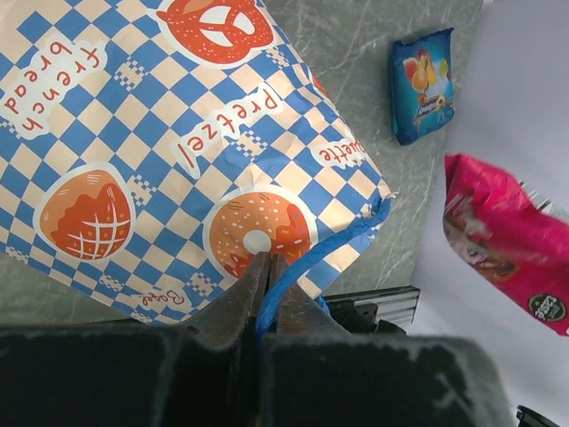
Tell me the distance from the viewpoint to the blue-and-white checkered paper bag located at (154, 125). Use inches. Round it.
6in
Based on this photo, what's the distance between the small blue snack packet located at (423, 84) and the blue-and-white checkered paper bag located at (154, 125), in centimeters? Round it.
64cm
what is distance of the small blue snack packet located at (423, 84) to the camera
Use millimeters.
678mm
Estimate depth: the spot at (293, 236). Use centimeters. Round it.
15cm
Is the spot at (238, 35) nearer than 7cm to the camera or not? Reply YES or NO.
NO
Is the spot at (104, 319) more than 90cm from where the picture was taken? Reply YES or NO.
NO
